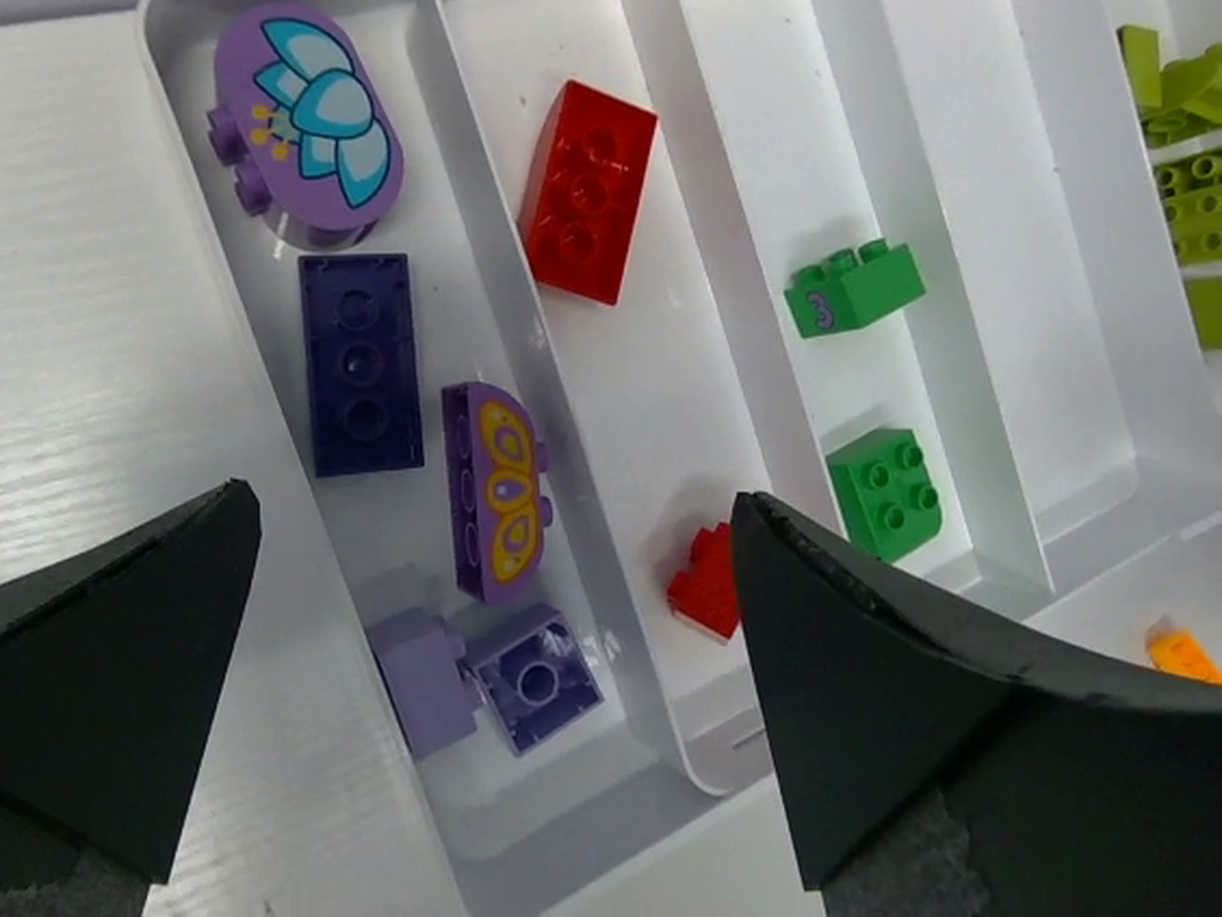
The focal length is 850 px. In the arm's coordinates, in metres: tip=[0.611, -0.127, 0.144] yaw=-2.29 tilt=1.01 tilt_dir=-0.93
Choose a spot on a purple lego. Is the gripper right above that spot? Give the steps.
Purple lego: pixel (497, 460)
Spot straight below the gripper: (386, 494)
Gap right in the picture: about 0.026 m
Gap up in the picture: about 0.010 m
Picture right, in the arm's axes = (cos(yaw), sin(yaw)) = (cos(-2.29), sin(-2.29)) = (-0.659, -0.752)
Picture up, in the arm's axes = (-sin(yaw), cos(yaw)) = (0.752, -0.659)
Move = gap right * picture right + gap up * picture up = 0.026 * (-0.659, -0.752) + 0.010 * (0.752, -0.659) = (-0.010, -0.026) m
Target = tip + move = (0.611, -0.127) + (-0.010, -0.026) = (0.601, -0.153) m
Distance to move = sqrt((-0.010)^2 + (-0.026)^2) = 0.028 m
Lined up (within 0.02 m)? 0.028 >= 0.02, so no
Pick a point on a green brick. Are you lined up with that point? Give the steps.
Green brick: pixel (887, 495)
Spot straight below the gripper: (386, 494)
Gap right in the picture: about 0.174 m
Gap up in the picture: about 0.001 m
Picture right, in the arm's axes = (cos(yaw), sin(yaw)) = (cos(-2.29), sin(-2.29)) = (-0.659, -0.752)
Picture up, in the arm's axes = (-sin(yaw), cos(yaw)) = (0.752, -0.659)
Move = gap right * picture right + gap up * picture up = 0.174 * (-0.659, -0.752) + 0.001 * (0.752, -0.659) = (-0.114, -0.132) m
Target = tip + move = (0.611, -0.127) + (-0.114, -0.132) = (0.497, -0.259) m
Distance to move = sqrt((-0.114)^2 + (-0.132)^2) = 0.174 m
Lined up (within 0.02 m)? 0.174 >= 0.02, so no
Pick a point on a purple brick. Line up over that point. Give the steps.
Purple brick: pixel (531, 668)
Spot straight below the gripper: (386, 494)
Gap right in the picture: about 0.043 m
Gap up in the picture: about -0.052 m
Picture right, in the arm's axes = (cos(yaw), sin(yaw)) = (cos(-2.29), sin(-2.29)) = (-0.659, -0.752)
Picture up, in the arm's axes = (-sin(yaw), cos(yaw)) = (0.752, -0.659)
Move = gap right * picture right + gap up * picture up = 0.043 * (-0.659, -0.752) + (-0.052) * (0.752, -0.659) = (-0.067, 0.002) m
Target = tip + move = (0.611, -0.127) + (-0.067, 0.002) = (0.544, -0.125) m
Distance to move = sqrt((-0.067)^2 + 0.002^2) = 0.067 m
Lined up before the move (within 0.02 m)? 0.067 >= 0.02, so no
